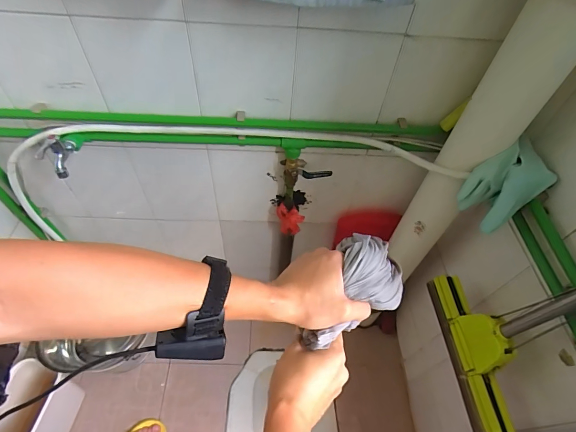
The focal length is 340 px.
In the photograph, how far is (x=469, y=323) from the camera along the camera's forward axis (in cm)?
71.8

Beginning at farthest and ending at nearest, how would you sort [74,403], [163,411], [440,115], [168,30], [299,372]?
1. [163,411]
2. [74,403]
3. [440,115]
4. [168,30]
5. [299,372]

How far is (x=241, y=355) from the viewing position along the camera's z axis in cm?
136.0

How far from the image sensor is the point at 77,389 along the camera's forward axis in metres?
1.101

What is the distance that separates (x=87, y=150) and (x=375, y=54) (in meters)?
0.696

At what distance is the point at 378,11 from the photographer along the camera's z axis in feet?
1.785

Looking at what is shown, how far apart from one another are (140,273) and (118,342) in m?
0.967

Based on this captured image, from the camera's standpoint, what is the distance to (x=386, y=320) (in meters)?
1.390

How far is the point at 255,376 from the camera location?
129.4cm

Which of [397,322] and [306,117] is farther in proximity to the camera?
[397,322]

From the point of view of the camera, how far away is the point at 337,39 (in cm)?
60.0

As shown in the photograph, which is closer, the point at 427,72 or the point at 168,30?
the point at 168,30

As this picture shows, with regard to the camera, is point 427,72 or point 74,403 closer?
point 427,72

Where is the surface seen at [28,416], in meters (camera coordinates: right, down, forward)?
(-0.803, 0.621, 1.046)

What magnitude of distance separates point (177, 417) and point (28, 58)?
3.740 ft

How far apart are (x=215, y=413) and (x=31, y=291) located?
3.732ft

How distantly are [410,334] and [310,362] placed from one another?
1.080 m

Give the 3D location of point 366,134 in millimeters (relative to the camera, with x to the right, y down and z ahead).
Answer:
(180, -186, 771)

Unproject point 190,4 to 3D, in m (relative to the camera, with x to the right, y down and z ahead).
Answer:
(-0.159, -0.345, 0.553)

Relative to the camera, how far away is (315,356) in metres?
0.373

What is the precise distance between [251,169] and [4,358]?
0.801 m

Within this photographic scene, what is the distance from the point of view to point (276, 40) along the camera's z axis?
0.610 meters

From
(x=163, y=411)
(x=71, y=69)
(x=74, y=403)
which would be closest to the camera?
(x=71, y=69)
